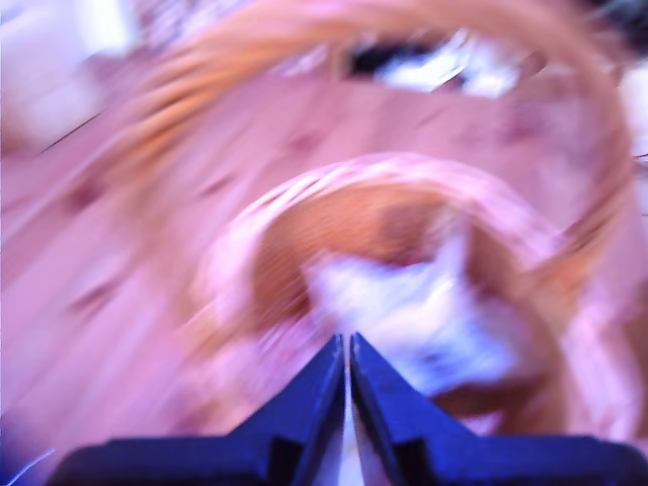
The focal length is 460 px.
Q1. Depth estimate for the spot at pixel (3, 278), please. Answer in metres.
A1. 0.408 meters.

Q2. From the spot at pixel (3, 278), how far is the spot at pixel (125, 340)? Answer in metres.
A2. 0.149 meters.

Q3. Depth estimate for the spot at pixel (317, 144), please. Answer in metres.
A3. 0.491 meters.

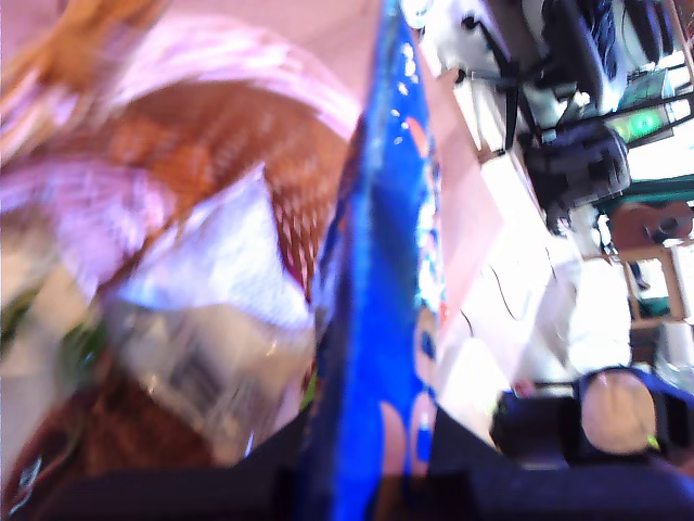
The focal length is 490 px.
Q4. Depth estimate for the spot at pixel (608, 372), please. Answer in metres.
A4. 0.383 meters.

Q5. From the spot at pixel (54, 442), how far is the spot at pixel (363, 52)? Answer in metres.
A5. 0.387 meters.

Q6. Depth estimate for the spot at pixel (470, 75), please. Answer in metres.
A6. 2.940 meters.

